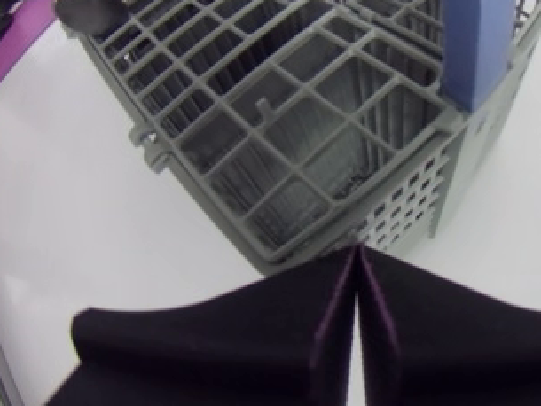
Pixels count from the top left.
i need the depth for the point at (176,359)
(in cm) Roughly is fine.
4 cm
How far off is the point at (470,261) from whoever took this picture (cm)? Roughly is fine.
19 cm
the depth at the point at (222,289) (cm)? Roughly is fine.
24 cm
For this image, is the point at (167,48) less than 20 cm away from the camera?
yes
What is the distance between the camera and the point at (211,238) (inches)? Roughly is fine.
10 in
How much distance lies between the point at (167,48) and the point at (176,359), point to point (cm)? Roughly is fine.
13 cm
